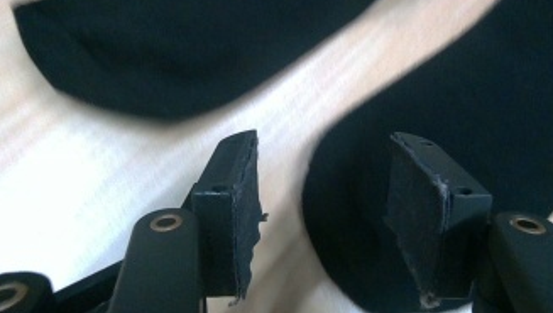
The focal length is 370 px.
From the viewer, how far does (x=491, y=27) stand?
17.4cm

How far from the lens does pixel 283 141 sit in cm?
13.9

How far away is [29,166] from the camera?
126 millimetres

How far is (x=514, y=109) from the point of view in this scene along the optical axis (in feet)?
0.511

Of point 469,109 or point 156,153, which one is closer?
point 156,153

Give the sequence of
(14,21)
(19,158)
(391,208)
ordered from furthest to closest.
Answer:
(14,21), (19,158), (391,208)

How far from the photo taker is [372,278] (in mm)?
122

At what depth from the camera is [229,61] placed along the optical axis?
0.469ft

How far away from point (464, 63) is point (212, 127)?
11.7 centimetres

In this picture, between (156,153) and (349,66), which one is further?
(349,66)

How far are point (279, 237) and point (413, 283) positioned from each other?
0.047 meters

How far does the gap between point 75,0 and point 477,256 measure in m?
0.155

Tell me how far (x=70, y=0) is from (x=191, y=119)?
0.063 metres

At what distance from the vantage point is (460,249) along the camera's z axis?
0.238ft

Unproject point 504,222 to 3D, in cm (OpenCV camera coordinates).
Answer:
(4.3, 1.2, 6.7)

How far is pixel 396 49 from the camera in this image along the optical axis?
164 mm

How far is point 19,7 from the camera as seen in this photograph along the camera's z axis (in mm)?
135

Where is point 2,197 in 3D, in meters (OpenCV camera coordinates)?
(-0.088, 0.013, 0.121)

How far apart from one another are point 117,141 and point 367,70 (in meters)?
0.104

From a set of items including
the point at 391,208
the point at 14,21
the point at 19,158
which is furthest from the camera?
the point at 14,21

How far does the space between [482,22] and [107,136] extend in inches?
7.01

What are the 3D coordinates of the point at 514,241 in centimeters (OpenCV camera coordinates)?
(4.1, 1.5, 6.2)

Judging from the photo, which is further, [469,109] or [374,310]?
[469,109]
